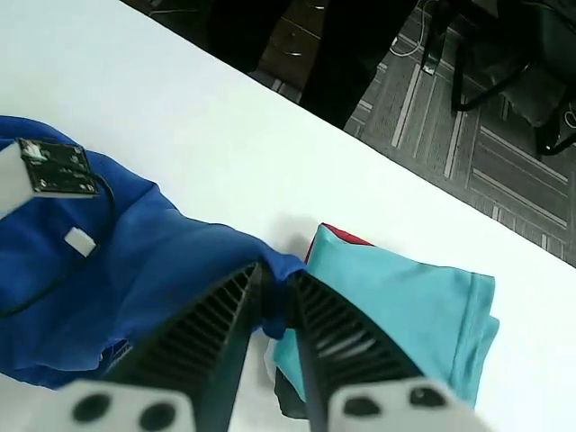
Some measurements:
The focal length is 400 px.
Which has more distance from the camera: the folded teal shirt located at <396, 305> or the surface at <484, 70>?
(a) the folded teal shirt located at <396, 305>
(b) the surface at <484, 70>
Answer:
(b) the surface at <484, 70>
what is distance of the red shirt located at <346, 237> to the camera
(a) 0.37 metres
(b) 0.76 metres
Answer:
(a) 0.37 metres
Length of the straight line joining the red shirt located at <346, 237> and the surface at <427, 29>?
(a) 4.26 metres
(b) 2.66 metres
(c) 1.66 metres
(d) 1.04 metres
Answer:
(c) 1.66 metres
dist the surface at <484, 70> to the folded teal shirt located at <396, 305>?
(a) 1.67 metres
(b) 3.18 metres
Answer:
(a) 1.67 metres
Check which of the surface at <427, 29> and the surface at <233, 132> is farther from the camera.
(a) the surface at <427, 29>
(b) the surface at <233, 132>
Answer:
(a) the surface at <427, 29>
